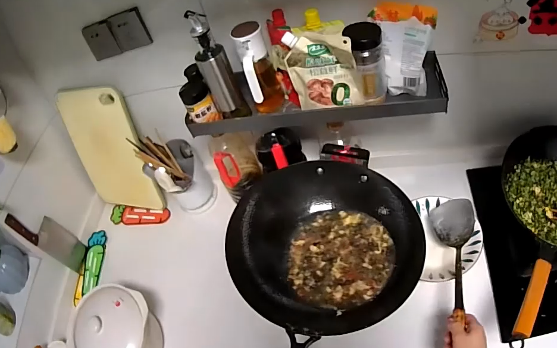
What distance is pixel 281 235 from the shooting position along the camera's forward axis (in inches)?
25.49

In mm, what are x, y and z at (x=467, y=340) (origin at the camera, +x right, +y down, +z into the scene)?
(275, 265, 466)

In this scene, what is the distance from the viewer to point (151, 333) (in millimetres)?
714

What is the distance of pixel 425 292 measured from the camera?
0.691 m

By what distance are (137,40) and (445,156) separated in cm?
85.0

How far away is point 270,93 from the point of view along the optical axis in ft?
2.291

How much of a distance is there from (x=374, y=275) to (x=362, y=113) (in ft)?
1.085

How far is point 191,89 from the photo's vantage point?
67.5cm

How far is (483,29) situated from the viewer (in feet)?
1.902

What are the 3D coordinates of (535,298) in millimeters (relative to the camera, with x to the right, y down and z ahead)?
(394, 211, 454)

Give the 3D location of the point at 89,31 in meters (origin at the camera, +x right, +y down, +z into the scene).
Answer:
(-0.435, -0.298, 0.694)

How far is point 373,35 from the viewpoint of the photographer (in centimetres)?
54.0

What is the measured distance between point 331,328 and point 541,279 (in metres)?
0.355

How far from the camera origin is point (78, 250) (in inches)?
39.40

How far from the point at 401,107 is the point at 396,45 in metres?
0.153

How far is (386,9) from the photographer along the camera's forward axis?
1.758 ft
